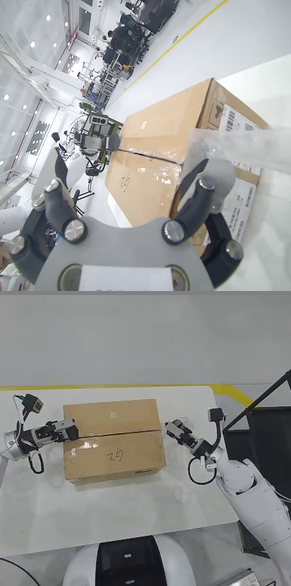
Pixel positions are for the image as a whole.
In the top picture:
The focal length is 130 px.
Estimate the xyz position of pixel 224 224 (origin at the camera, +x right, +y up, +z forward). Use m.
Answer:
(0.046, -0.047, 0.080)

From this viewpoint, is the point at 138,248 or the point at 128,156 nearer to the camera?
the point at 138,248

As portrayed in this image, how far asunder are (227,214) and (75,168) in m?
0.478

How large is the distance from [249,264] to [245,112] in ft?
0.769

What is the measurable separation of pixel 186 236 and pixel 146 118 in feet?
0.869

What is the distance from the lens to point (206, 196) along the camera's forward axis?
0.071 meters

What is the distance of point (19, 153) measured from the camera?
217.72 inches

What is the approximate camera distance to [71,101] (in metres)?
6.278

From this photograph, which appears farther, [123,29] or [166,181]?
[123,29]

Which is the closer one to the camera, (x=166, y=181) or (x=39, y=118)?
(x=166, y=181)

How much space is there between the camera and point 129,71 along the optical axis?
173.18 inches

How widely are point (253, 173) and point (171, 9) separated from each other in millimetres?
4604

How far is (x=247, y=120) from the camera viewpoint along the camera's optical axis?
20.7 cm

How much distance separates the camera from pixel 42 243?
0.063 meters

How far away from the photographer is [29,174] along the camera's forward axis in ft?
18.181

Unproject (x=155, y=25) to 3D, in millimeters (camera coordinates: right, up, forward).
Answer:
(300, 3370, 3502)

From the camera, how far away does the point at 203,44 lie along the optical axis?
1667 millimetres
